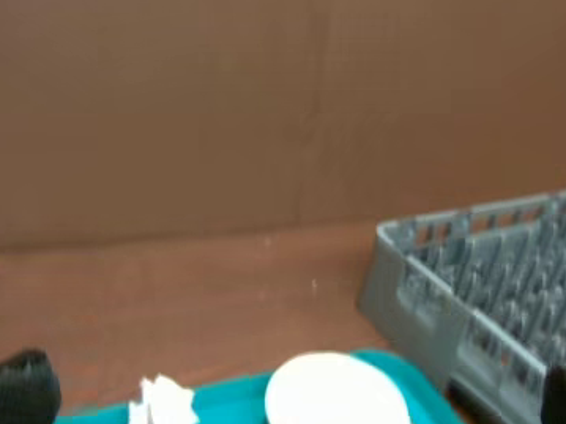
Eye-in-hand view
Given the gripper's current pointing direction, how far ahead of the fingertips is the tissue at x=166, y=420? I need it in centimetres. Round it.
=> 20 centimetres.
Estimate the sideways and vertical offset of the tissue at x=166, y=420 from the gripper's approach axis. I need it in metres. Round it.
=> 0.10 metres left / 0.25 metres down.
